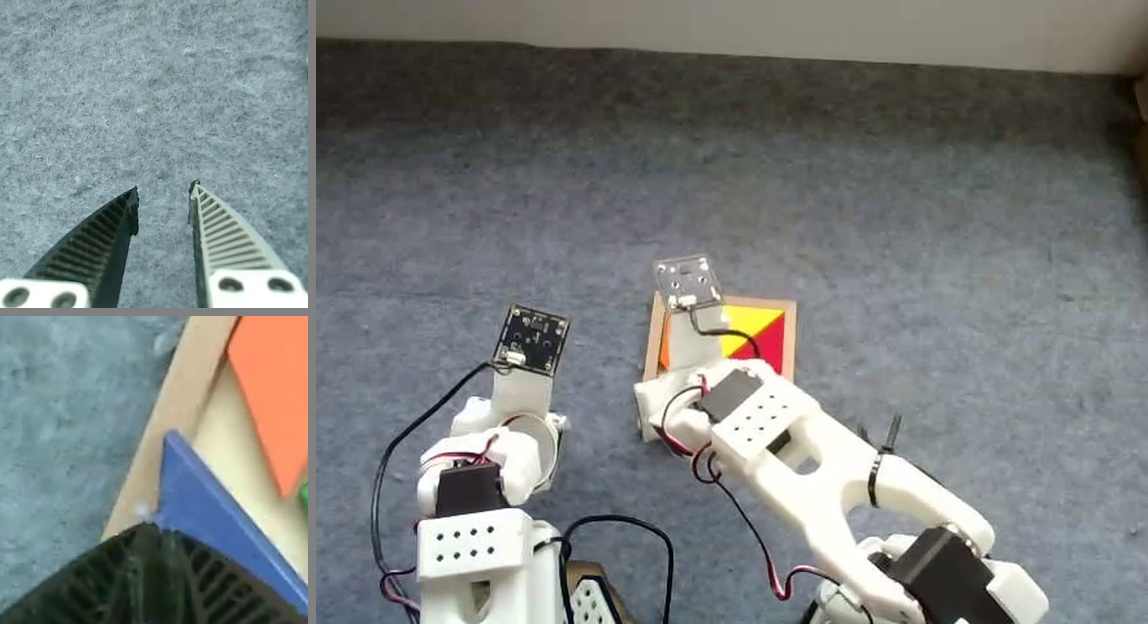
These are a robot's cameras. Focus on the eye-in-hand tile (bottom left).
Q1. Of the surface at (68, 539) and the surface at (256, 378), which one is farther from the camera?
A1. the surface at (68, 539)

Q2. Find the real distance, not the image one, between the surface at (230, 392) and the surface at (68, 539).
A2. 5.3 cm

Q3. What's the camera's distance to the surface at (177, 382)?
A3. 13.6 cm

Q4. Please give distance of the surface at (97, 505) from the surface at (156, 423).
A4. 2.8 cm

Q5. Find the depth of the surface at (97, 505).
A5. 15.4 cm

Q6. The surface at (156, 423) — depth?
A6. 13.9 cm

